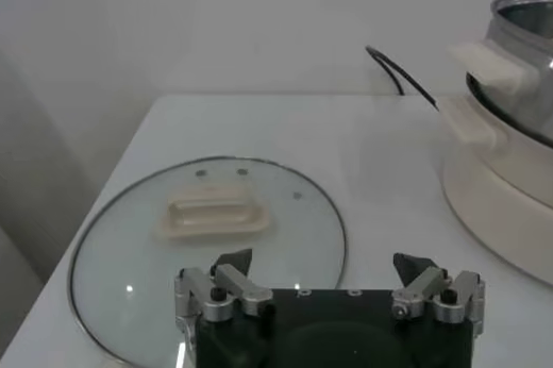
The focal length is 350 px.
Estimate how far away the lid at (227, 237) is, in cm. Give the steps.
Actual span ~ 28.2 cm
Endpoints: (74, 314), (322, 191)
Apparent span = sqrt((322 - 74)**2 + (314 - 191)**2) = 277 px
Distance from the camera = focal length * actual span / apparent span = 350 * 28.2 / 277 = 35.6 cm
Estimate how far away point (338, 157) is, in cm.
50.8
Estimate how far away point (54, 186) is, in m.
0.75
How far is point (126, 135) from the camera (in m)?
0.68
